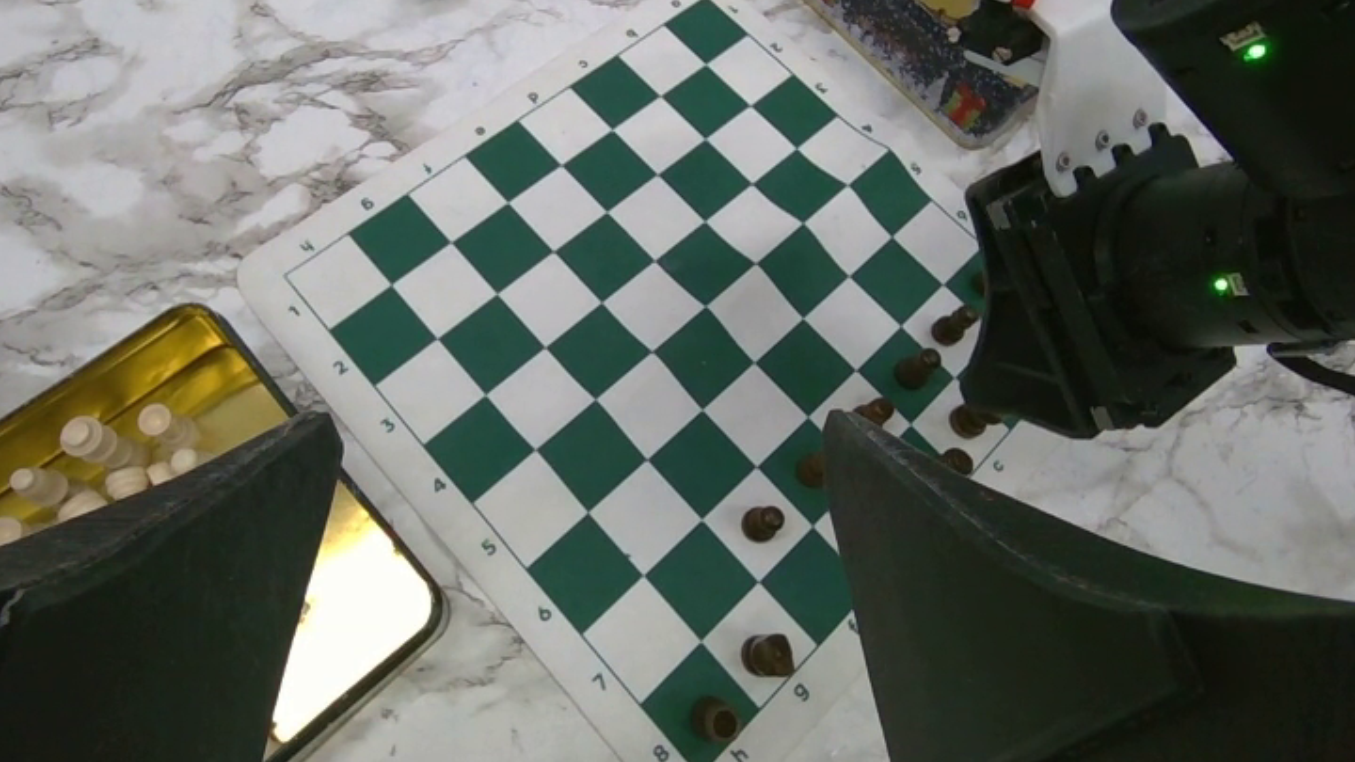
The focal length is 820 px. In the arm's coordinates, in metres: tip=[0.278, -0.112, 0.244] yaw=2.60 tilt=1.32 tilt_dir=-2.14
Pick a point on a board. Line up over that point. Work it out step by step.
Board: pixel (584, 311)
Going straight down, the gripper lands at: (549, 593)
Gap right in the picture ≈ 0.014 m
Gap up in the picture ≈ 0.134 m
Picture right, in the arm's axes = (cos(yaw), sin(yaw)) = (cos(2.60), sin(2.60)) = (-0.857, 0.516)
Picture up, in the arm's axes = (-sin(yaw), cos(yaw)) = (-0.516, -0.857)
Move = gap right * picture right + gap up * picture up = 0.014 * (-0.857, 0.516) + 0.134 * (-0.516, -0.857) = (-0.081, -0.108) m
New position = tip + move = (0.278, -0.112) + (-0.081, -0.108) = (0.197, -0.220) m
Distance to move = sqrt((-0.081)^2 + (-0.108)^2) = 0.135 m
Lined up already (within 0.02 m)? 0.135 >= 0.02, so no
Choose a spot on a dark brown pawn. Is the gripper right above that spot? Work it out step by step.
Dark brown pawn: pixel (766, 650)
Going straight down, the gripper lands at: (549, 593)
Gap right in the picture ≈ 0.086 m
Gap up in the picture ≈ -0.025 m
Picture right, in the arm's axes = (cos(yaw), sin(yaw)) = (cos(2.60), sin(2.60)) = (-0.857, 0.516)
Picture up, in the arm's axes = (-sin(yaw), cos(yaw)) = (-0.516, -0.857)
Move = gap right * picture right + gap up * picture up = 0.086 * (-0.857, 0.516) + (-0.025) * (-0.516, -0.857) = (-0.061, 0.066) m
New position = tip + move = (0.278, -0.112) + (-0.061, 0.066) = (0.217, -0.046) m
Distance to move = sqrt((-0.061)^2 + 0.066^2) = 0.090 m
Lined up (within 0.02 m)? 0.090 >= 0.02, so no
